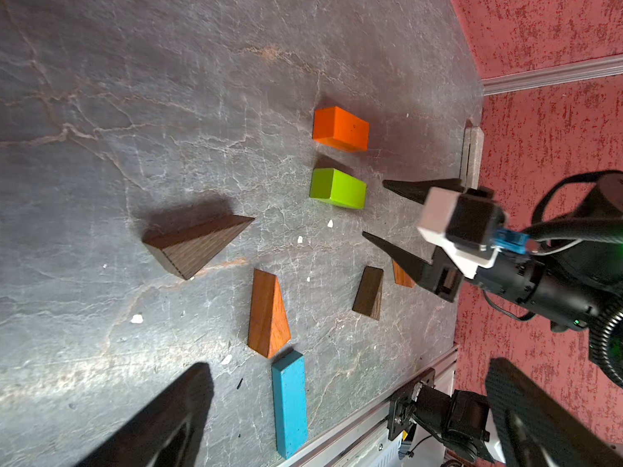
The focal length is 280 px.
Input: Is the green block at (x=337, y=189) less than 0.1 meters away from the gripper tips or not?
(A) Yes
(B) No
Output: B
Input: How far must the arm move sideways so the gripper is aligned with the short orange block at (x=340, y=130), in m?
Output: 0.009 meters to the left
Input: Along the gripper's pointing direction, how far is the fingertip plane from the short orange block at (x=340, y=130)?
(A) 0.135 meters
(B) 0.225 meters
(C) 0.081 meters
(D) 0.049 meters
Output: B
Input: need the TCP aimed at the short orange block at (x=340, y=130), camera frame up or down?
(A) down
(B) up
Output: B
